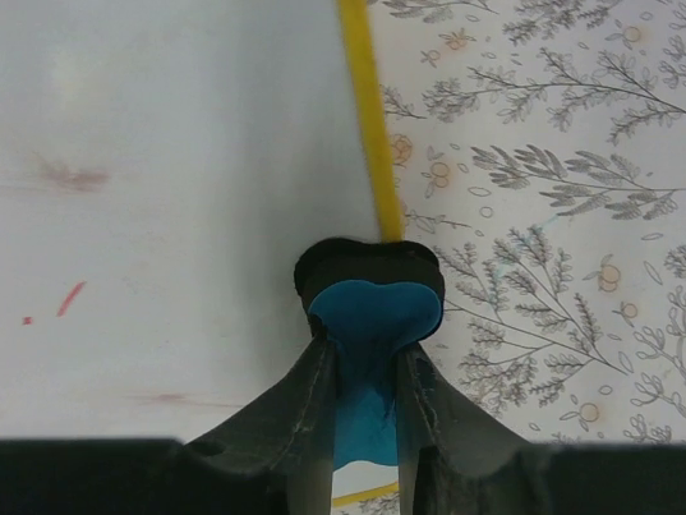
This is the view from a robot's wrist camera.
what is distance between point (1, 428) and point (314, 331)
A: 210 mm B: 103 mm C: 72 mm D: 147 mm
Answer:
B
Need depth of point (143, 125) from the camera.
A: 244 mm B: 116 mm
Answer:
B
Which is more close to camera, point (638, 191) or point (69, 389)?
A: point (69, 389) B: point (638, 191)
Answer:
A
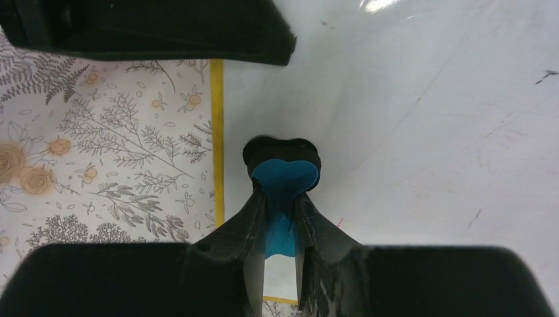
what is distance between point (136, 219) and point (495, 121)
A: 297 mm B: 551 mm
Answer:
A
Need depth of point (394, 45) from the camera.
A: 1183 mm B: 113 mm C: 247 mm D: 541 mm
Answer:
B
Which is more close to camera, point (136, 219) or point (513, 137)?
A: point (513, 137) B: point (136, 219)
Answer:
A
